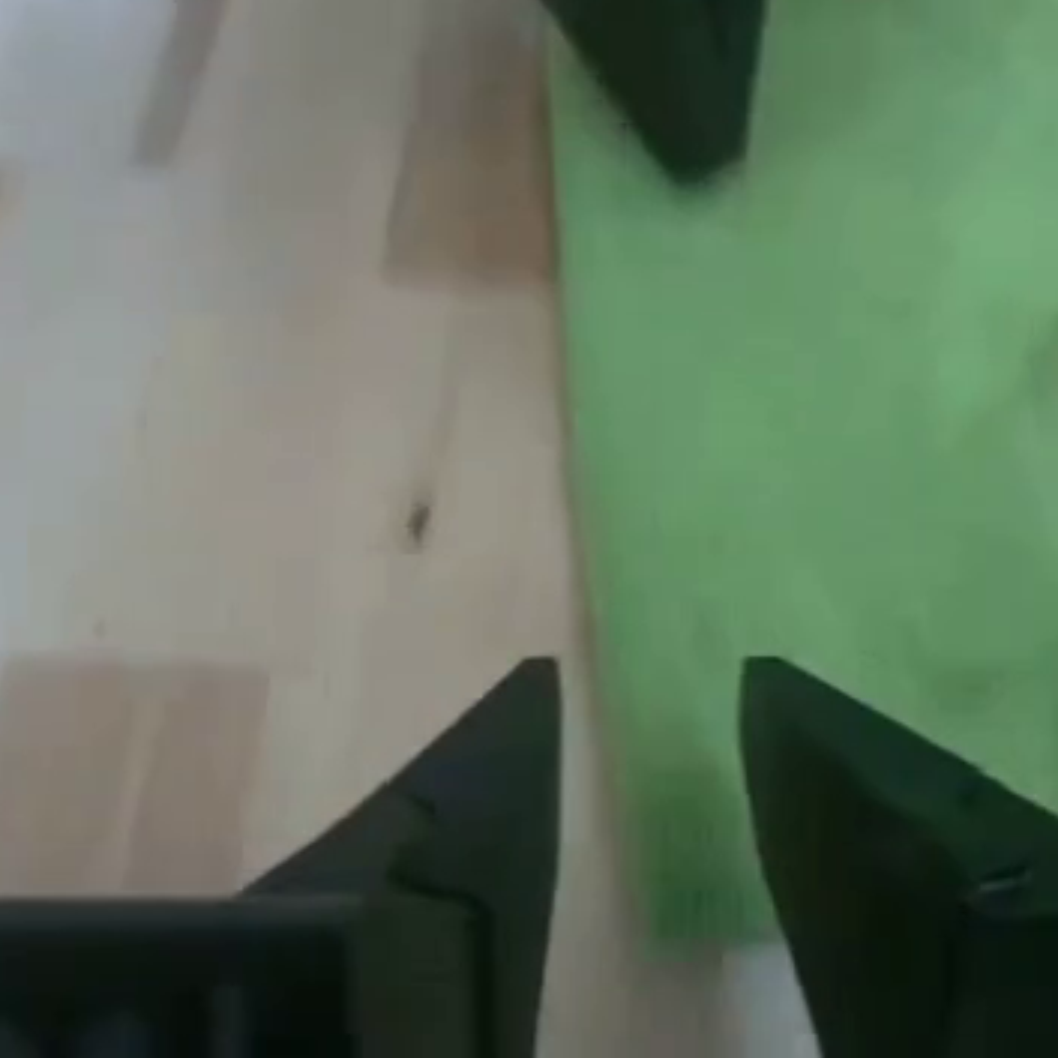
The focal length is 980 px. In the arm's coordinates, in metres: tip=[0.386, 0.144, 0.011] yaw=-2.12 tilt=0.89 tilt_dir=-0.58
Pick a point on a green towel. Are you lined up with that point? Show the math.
Green towel: pixel (1044, 373)
Spot straight below the gripper: (629, 758)
Error right in the picture ≈ 0.075 m
Error up in the picture ≈ 0.067 m
Picture right, in the arm's axes = (cos(yaw), sin(yaw)) = (cos(-2.12), sin(-2.12)) = (-0.522, -0.853)
Picture up, in the arm's axes = (-sin(yaw), cos(yaw)) = (0.853, -0.522)
Move = error right · picture right + error up · picture up = 0.075 · (-0.522, -0.853) + 0.067 · (0.853, -0.522) = (0.018, -0.099) m
Goal = tip + move = (0.386, 0.144) + (0.018, -0.099) = (0.404, 0.045) m
Distance to move = √(0.018² + (-0.099)²) = 0.101 m
Lined up (within 0.02 m)? 0.101 ≥ 0.02, so no
